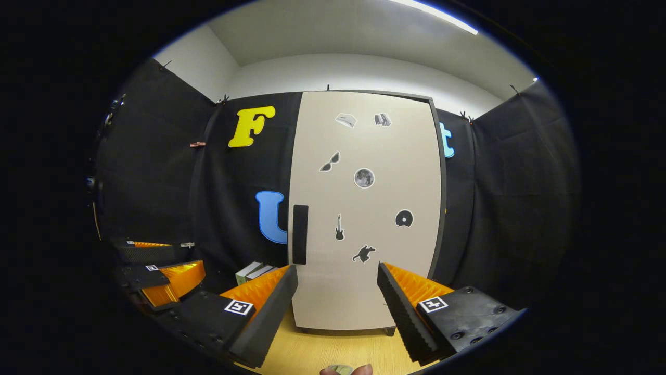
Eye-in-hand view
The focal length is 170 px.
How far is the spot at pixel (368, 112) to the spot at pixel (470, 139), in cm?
approximately 81.0 centimetres
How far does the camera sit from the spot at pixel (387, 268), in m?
approximately 0.128 metres
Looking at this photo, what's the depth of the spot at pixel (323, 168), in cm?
approximately 42.3 centimetres
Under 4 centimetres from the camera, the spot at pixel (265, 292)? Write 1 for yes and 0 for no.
0
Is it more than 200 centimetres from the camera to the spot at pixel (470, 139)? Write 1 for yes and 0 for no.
0
